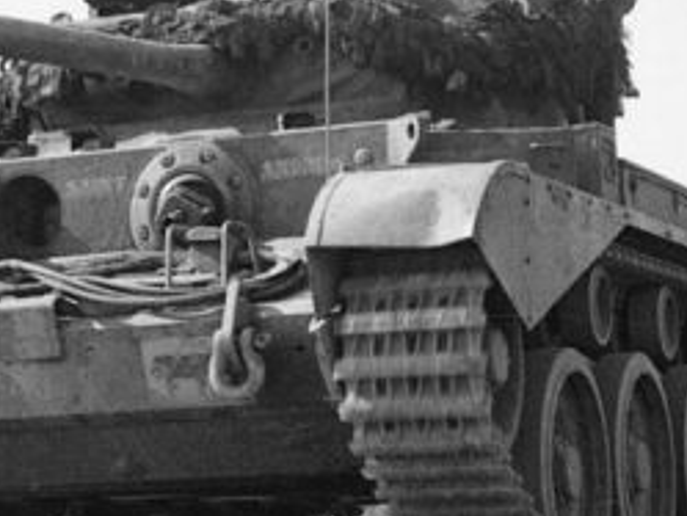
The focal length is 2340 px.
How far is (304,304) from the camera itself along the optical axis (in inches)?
329

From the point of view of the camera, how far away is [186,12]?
10638 millimetres

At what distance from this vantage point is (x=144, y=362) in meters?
8.57

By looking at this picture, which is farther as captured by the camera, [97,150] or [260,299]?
[97,150]

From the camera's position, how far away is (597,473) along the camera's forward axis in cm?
960

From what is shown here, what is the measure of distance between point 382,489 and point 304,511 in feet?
13.2

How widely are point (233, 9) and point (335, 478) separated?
2.41 m

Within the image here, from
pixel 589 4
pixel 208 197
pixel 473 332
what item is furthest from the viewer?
pixel 589 4

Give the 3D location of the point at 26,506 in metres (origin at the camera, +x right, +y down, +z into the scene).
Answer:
(-1.46, 1.14, 10.69)

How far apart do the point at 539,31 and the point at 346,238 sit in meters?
3.13

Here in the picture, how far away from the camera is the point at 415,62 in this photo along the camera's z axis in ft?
33.8

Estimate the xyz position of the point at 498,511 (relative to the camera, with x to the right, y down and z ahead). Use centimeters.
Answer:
(54, 88, 818)

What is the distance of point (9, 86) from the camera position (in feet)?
36.6

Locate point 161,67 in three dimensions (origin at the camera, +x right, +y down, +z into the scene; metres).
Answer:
(-0.80, -0.83, 10.24)

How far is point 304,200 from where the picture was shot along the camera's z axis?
937 centimetres

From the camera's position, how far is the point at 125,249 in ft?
31.6

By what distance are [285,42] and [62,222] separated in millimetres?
1336

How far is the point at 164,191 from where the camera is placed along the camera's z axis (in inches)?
369

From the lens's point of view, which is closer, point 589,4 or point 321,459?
point 321,459

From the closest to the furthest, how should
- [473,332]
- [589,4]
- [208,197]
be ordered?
[473,332], [208,197], [589,4]

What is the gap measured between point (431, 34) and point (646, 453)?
209cm

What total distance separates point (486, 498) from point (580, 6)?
137 inches
